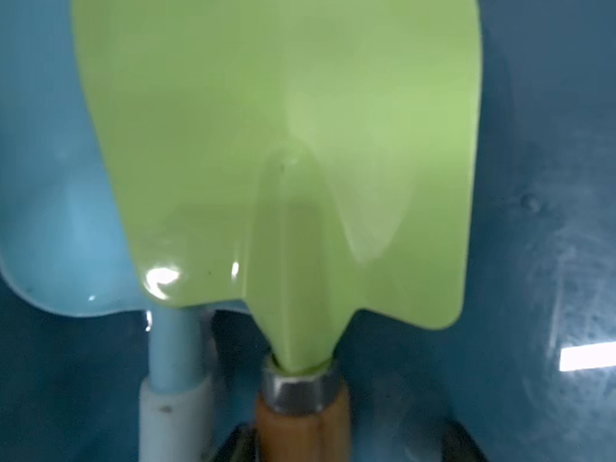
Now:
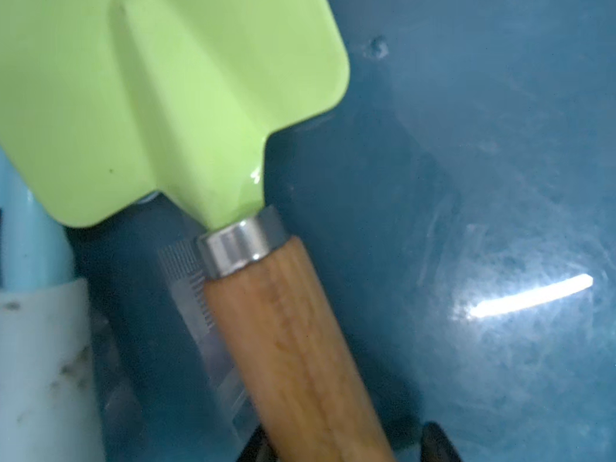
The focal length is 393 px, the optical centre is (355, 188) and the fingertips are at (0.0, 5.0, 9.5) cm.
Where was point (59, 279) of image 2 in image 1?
[200, 379]
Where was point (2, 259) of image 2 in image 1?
[151, 359]
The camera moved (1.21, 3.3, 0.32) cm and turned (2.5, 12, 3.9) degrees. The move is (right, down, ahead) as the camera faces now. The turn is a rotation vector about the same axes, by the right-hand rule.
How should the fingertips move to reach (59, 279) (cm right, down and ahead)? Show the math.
In image 1: (200, 379)
Lens distortion: small
With the camera's turn undone = (200, 379) rotated by (-2.5, -12, -3.9) degrees = (106, 439)
Disparity in y = 439 − 279 = 160 px
Pixels from centre = 439 − 188 = 251 px
Depth = (focal length × move down − pixels from centre × move ahead) ÷ disparity = (393 × 3.3 − 251 × 0.32) ÷ 160 = (1296.9 − 80.32) ÷ 160 = 1216.58 ÷ 160 = 7.6 cm
Right of the camera = (x − centre x) × depth ÷ focal length = (59 − 355) × 7.6 ÷ 393 = -5.7 cm
Down from the camera = (y − centre y) × depth ÷ focal length = (279 − 188) × 7.6 ÷ 393 = 1.8 cm
Offset = (right, down, depth) − fingertips = (-5.7, 1.8, 7.6) − (0.0, 5.0, 9.5) = (-5.7, -3.2, -1.9) cm
Between the fingers? no
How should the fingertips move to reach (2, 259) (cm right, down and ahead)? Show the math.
In image 1: (151, 359)
Lens distortion: small
With the camera's turn undone = (151, 359) rotated by (-2.5, -12, -3.9) degrees = (41, 426)
Disparity in y = 426 − 259 = 167 px
Pixels from centre = 426 − 188 = 238 px
Depth = (focal length × move down − pixels from centre × move ahead) ÷ disparity = (393 × 3.3 − 238 × 0.32) ÷ 167 = (1296.9 − 76.16) ÷ 167 = 1220.74 ÷ 167 = 7.3 cm
Right of the camera = (x − centre x) × depth ÷ focal length = (2 − 355) × 7.3 ÷ 393 = -6.6 cm
Down from the camera = (y − centre y) × depth ÷ focal length = (259 − 188) × 7.3 ÷ 393 = 1.3 cm
Offset = (right, down, depth) − fingertips = (-6.6, 1.3, 7.3) − (0.0, 5.0, 9.5) = (-6.6, -3.7, -2.2) cm
Between the fingers? no
